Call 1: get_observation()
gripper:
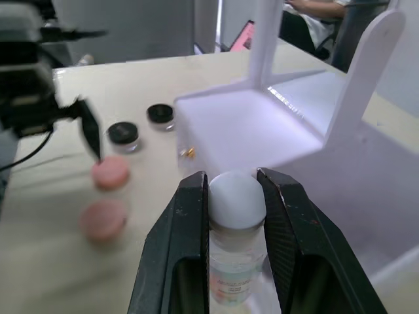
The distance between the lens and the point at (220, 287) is 4.5 in.
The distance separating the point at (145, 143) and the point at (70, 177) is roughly 5.1 in.
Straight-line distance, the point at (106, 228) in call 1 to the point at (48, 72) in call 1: 7.4 in.
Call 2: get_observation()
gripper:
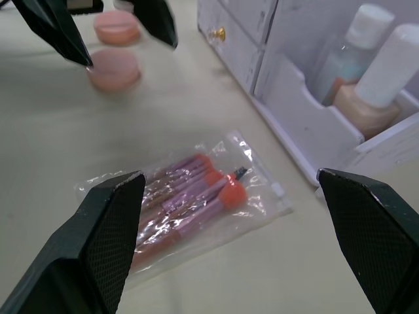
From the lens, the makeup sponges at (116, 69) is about 10.7 in away.
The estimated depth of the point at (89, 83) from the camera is 10.4 in.
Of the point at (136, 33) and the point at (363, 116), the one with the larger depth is the point at (136, 33).
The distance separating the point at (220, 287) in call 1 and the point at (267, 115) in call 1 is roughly 9.2 in.
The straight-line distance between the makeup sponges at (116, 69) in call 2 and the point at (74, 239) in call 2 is 9.9 in.
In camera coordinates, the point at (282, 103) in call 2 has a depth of 9.0 in.
